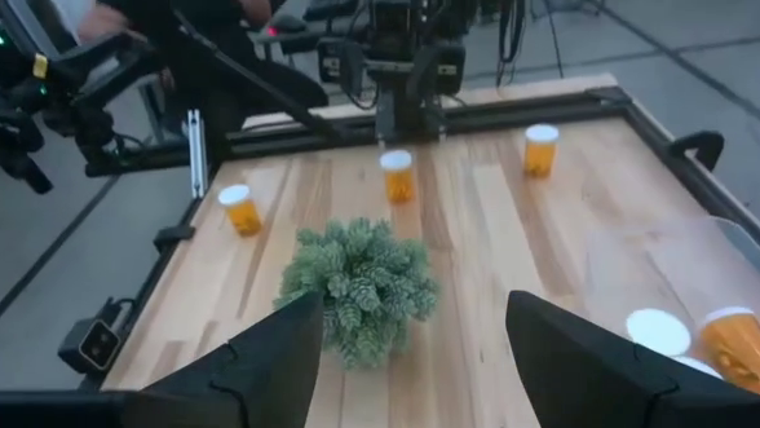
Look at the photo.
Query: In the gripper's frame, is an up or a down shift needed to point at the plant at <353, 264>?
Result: down
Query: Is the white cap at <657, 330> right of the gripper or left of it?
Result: right
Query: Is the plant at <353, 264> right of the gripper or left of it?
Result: left
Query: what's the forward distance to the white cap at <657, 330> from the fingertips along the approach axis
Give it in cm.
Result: 26 centimeters
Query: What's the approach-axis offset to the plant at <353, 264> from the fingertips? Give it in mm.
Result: 247 millimeters
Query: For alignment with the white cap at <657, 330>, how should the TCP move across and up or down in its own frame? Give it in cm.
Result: 27 centimeters to the right, then 18 centimeters down
